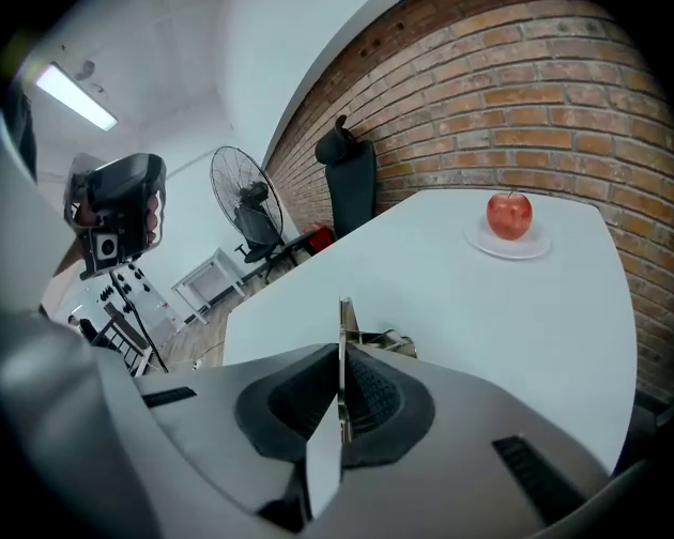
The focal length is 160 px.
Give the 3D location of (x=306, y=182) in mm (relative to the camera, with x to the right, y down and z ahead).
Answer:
(-298, -850, 1458)

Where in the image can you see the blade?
(343, 329)

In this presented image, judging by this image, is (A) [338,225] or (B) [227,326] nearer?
(B) [227,326]

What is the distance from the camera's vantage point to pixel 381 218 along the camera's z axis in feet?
1.620

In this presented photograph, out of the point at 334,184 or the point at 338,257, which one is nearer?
the point at 338,257

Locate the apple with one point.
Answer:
(509, 214)

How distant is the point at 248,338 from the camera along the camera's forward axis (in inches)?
10.60

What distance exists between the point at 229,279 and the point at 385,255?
8.661 feet

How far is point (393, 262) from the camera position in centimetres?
28.8

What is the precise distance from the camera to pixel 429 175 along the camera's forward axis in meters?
0.536

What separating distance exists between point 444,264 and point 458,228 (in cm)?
12.7

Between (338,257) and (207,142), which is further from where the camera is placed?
(207,142)

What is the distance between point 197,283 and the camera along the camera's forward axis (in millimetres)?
2407

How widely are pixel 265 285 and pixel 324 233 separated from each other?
4.819 feet

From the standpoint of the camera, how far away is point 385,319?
20.0 cm

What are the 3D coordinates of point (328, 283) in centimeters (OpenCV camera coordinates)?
(-1.6, 2.8, 31.5)

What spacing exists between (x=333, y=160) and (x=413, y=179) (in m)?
0.437

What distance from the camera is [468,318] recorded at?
0.150m

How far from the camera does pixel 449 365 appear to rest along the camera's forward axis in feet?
0.408
